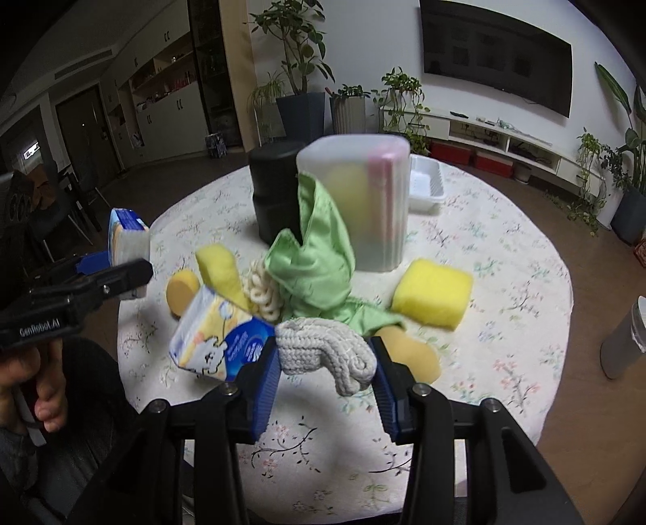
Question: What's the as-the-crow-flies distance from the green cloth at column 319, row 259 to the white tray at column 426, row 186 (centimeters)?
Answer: About 33.1 cm, straight-line.

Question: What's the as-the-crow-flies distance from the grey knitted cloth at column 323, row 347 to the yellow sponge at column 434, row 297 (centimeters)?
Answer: About 13.0 cm, straight-line.

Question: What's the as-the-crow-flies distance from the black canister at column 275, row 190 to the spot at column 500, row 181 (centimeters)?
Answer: About 194.6 cm, straight-line.

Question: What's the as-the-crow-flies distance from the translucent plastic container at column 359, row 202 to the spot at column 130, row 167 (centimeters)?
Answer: About 512.0 cm, straight-line.

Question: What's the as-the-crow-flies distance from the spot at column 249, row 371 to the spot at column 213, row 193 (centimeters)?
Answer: About 46.0 cm, straight-line.

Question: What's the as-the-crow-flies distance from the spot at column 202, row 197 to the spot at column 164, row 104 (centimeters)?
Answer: About 321.1 cm, straight-line.

